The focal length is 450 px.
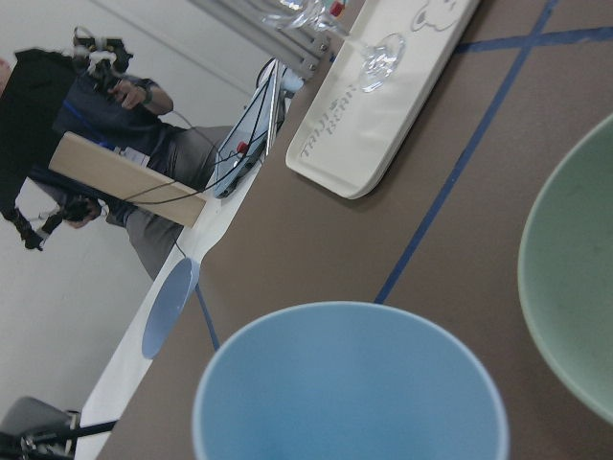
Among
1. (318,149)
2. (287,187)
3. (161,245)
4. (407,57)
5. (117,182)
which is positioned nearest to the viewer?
(407,57)

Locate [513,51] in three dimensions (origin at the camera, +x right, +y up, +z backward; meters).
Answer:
(0.154, 0.135, -0.331)

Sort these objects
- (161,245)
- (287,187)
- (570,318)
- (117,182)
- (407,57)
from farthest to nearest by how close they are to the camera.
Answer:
1. (161,245)
2. (117,182)
3. (287,187)
4. (407,57)
5. (570,318)

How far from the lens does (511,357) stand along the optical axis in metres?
0.24

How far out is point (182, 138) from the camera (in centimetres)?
157.9

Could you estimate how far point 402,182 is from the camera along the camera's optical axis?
1.240 feet

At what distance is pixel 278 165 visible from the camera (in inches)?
24.94

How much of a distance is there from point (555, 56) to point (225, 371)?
0.29m

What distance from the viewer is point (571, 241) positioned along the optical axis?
0.20 meters

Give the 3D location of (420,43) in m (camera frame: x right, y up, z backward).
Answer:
(0.113, 0.188, -0.444)

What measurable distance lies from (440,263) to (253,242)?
326 mm

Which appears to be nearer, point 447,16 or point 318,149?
point 447,16

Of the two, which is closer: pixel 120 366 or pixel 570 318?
pixel 570 318

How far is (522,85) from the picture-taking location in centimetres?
31.0

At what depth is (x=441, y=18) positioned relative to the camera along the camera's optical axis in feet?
1.40

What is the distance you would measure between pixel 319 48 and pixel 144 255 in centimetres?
109.1

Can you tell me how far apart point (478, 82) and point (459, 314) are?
188 mm

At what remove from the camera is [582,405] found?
200 millimetres

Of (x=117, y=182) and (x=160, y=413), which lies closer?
(x=160, y=413)

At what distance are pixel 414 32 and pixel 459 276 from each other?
11.55 inches

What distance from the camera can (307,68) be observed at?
64.7cm

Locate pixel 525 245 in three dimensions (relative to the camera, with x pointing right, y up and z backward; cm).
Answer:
(9.5, -0.6, -19.3)

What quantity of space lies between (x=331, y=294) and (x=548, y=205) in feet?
0.75
